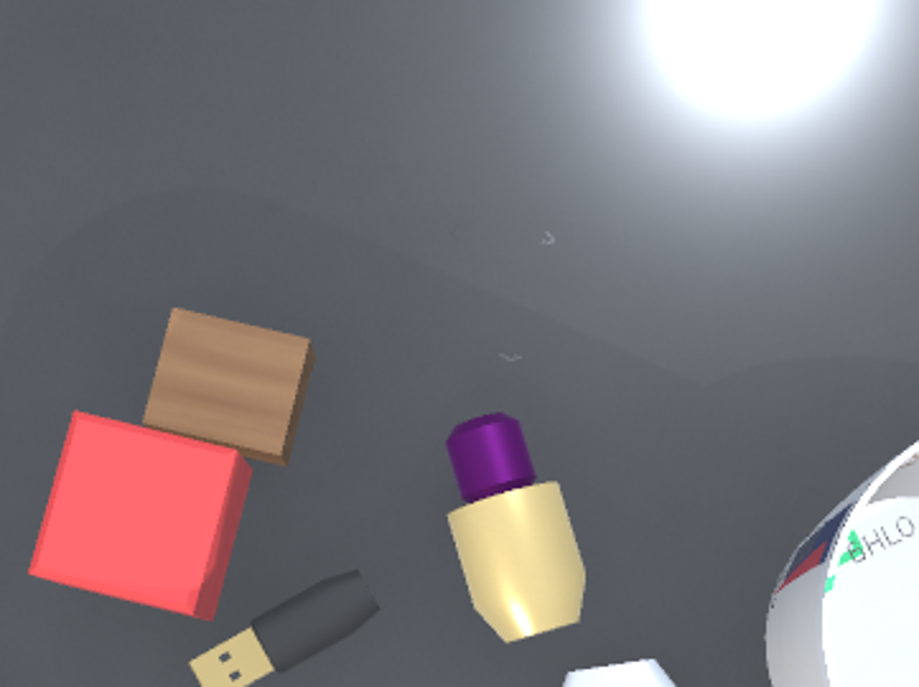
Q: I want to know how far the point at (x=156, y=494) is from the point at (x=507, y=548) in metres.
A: approximately 0.06m
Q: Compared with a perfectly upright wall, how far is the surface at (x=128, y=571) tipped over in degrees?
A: approximately 90 degrees
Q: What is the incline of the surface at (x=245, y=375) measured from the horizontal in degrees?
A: approximately 0 degrees
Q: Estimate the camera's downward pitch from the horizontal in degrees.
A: approximately 78 degrees
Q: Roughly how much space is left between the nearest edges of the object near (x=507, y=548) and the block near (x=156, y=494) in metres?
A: approximately 0.03m
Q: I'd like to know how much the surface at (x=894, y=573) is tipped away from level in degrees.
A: approximately 0 degrees
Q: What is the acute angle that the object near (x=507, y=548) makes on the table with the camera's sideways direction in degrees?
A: approximately 73 degrees
